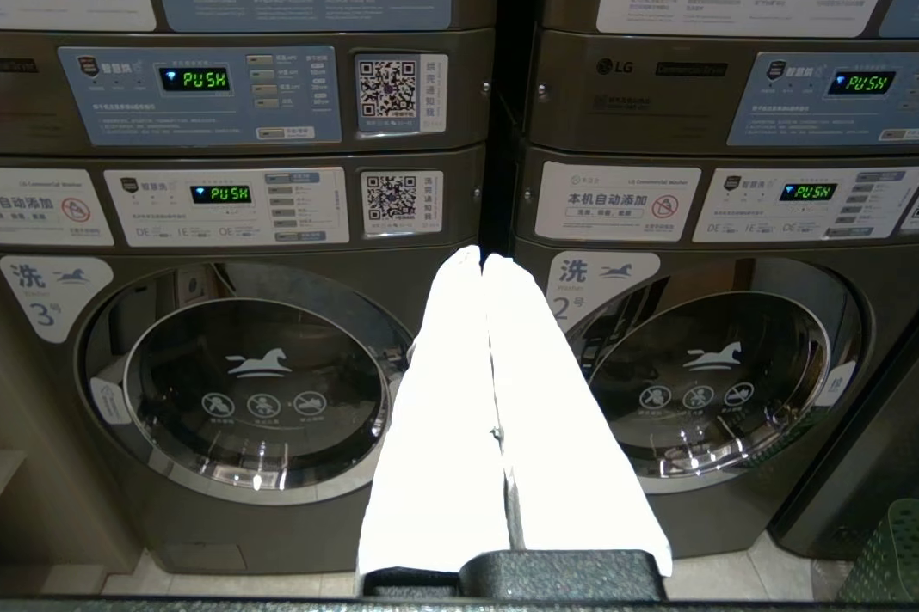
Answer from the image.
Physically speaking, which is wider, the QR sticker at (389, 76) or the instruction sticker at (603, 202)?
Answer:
The instruction sticker.
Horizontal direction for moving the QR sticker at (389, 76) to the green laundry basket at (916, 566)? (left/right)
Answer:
Right.
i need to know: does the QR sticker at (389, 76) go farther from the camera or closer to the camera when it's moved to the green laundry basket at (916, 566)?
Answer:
Farther.
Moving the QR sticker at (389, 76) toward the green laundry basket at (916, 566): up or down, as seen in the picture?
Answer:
Down.
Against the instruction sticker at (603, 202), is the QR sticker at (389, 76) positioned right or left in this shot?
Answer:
Left.
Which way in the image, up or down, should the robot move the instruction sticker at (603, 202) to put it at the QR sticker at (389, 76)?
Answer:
Up.
